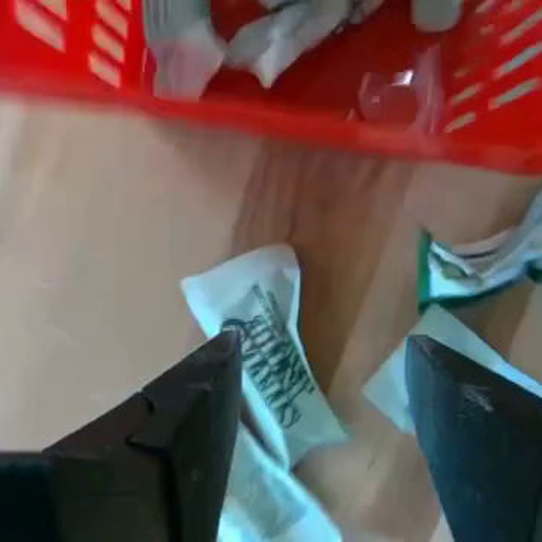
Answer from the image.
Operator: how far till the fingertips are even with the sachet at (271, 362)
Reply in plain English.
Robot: Counting only the direction the gripper points, the sachet at (271, 362) is ahead of the jaw tips by 24 mm.
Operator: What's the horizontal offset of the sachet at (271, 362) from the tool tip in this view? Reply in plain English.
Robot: The lateral move that lines the hand up with the sachet at (271, 362) is 14 mm left.
